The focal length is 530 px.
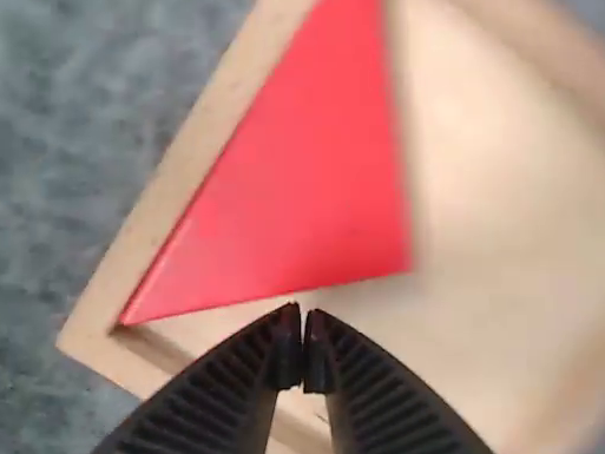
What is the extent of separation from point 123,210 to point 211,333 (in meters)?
0.04

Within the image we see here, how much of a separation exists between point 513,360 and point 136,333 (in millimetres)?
95

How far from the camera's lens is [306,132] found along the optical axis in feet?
0.37

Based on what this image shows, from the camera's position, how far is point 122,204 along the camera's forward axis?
13.2cm

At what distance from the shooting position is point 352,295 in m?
0.13

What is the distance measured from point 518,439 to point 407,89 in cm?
9.5

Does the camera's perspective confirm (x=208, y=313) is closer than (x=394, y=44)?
No

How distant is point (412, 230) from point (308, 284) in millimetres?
28

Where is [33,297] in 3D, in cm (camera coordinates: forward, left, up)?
(14.0, 6.7, -1.8)

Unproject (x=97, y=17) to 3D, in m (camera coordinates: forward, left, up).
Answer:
(0.122, 0.045, 0.046)

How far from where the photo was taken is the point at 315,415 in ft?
0.46

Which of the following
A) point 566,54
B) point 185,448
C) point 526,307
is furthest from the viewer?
point 526,307

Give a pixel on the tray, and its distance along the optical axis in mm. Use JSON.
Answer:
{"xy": [219, 120], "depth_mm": 115}

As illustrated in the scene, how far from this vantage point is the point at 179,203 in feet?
0.40

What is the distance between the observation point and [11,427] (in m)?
0.15

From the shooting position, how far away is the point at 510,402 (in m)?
0.13

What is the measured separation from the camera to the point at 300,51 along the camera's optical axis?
109mm
